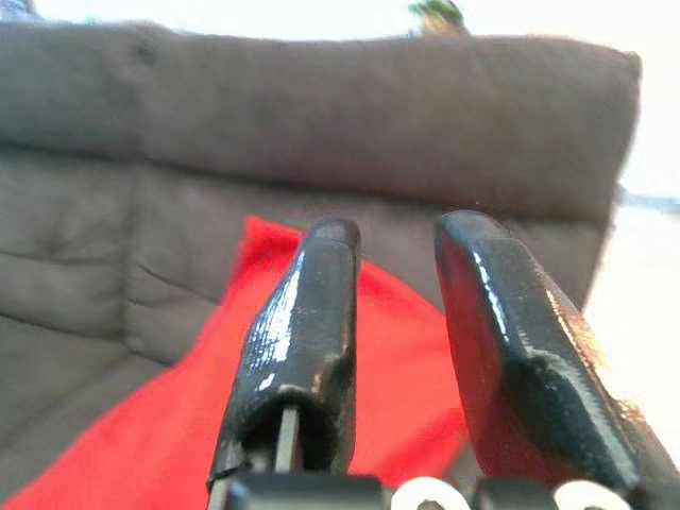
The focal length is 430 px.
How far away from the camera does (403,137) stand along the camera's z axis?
0.512 metres

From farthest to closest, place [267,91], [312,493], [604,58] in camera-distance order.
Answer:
[267,91] → [604,58] → [312,493]

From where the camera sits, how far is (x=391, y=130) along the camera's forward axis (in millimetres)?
513

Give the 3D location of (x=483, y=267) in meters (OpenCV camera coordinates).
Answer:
(0.023, 0.003, 0.069)

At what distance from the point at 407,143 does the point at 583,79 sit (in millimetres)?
195

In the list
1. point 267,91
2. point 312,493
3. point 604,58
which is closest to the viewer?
point 312,493

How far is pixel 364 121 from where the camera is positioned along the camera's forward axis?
1.704 feet

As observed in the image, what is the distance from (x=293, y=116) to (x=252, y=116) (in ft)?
0.200

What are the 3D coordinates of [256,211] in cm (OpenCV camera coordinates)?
(-11.8, -5.5, 61.5)

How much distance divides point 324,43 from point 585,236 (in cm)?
39.3

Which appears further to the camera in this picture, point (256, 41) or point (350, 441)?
point (256, 41)

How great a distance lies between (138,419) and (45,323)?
0.500 m

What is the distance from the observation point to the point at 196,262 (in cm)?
66.5

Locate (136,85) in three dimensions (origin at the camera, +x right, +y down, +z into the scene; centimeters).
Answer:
(-31.7, -25.8, 67.1)

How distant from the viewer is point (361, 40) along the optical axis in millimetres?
513

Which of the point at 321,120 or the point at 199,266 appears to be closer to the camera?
the point at 321,120

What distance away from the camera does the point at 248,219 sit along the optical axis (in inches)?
24.37

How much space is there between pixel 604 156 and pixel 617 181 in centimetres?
4.1

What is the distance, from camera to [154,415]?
0.421 m

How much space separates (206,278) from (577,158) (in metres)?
0.522

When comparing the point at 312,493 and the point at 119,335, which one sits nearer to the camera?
the point at 312,493

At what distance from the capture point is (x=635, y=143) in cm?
48.2

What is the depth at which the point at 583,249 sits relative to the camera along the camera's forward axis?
1.673ft
